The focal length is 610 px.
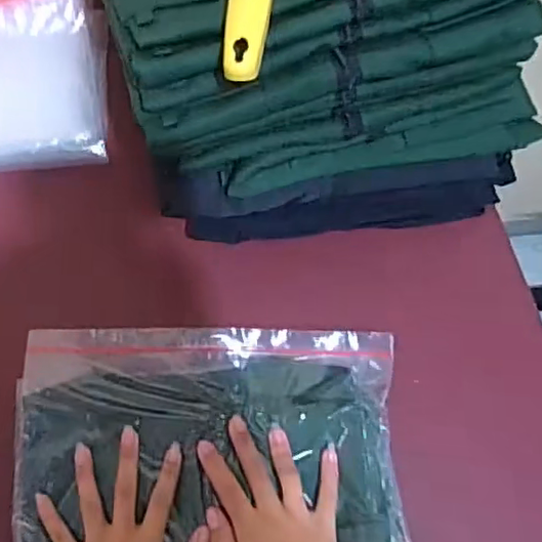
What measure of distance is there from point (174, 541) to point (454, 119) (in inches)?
15.38

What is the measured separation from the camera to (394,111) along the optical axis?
0.468 metres

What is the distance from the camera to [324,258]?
600mm

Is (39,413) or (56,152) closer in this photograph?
(39,413)

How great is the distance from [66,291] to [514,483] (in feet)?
1.311

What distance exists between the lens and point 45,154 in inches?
21.51

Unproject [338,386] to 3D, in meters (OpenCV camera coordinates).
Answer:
(0.048, 0.087, 0.488)

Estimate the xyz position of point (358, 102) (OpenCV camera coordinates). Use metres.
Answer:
(0.059, -0.121, 0.443)

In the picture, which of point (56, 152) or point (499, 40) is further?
point (56, 152)

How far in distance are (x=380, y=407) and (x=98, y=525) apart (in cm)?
22.5

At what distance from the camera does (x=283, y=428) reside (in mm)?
479

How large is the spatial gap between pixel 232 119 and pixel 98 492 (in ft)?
0.940

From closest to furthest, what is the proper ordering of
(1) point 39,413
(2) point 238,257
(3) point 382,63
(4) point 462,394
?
1. (3) point 382,63
2. (1) point 39,413
3. (4) point 462,394
4. (2) point 238,257

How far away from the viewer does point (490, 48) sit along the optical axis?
43.5 centimetres

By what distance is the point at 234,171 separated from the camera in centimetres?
45.1

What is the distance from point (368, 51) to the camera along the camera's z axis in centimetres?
40.2

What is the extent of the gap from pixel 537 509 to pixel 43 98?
1.858 ft

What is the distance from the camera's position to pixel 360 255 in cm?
59.2

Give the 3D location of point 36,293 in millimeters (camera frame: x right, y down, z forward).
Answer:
(-220, 21, 540)

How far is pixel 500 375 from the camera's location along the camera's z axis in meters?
0.533

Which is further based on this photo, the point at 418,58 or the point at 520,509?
the point at 520,509

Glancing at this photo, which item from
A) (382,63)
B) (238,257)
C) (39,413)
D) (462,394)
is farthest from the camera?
(238,257)

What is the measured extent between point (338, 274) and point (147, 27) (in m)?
0.311
